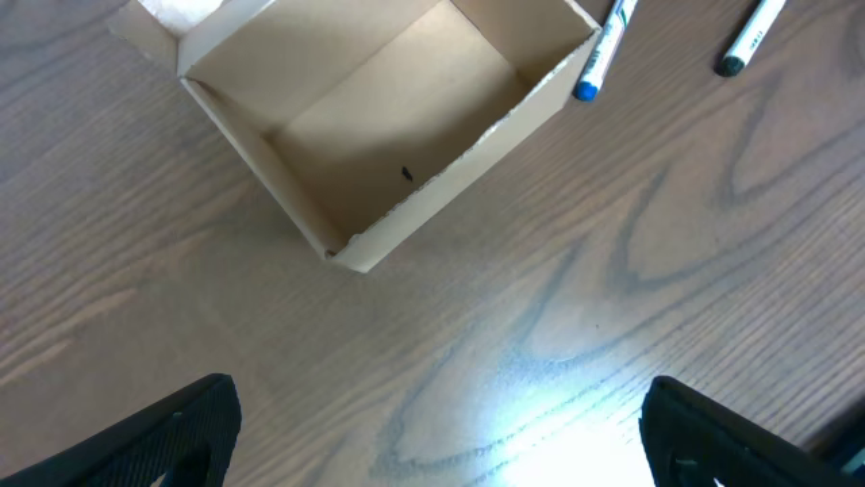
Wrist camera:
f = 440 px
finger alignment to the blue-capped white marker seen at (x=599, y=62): 5 inches to the right / 2 inches up
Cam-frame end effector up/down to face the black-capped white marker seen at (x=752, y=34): up
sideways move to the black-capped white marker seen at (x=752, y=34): 9 inches to the right
